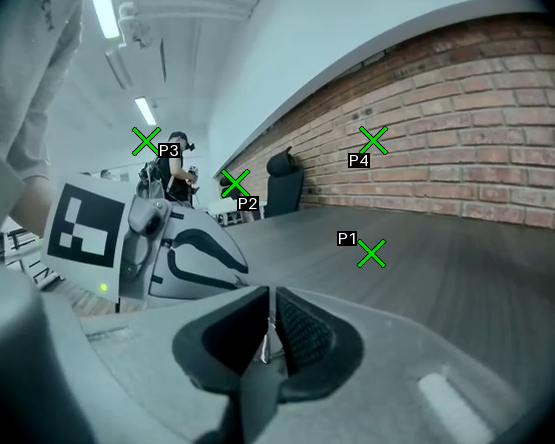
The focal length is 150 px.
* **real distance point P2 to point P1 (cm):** 255
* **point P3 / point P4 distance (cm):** 492
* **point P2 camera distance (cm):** 253
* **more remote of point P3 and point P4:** point P3
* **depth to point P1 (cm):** 28
